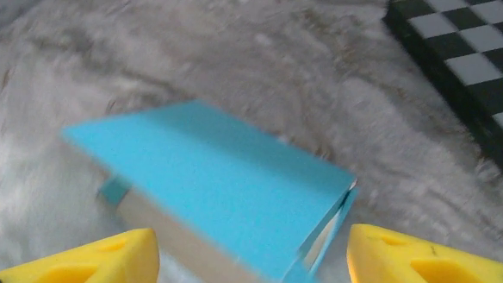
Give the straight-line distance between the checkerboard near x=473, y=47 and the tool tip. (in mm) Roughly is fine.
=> around 383 millimetres
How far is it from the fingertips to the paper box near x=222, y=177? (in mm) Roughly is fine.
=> around 158 millimetres
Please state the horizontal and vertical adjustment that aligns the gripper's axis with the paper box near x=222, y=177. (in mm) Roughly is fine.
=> left by 21 millimetres, down by 75 millimetres
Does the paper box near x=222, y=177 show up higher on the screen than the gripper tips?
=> yes
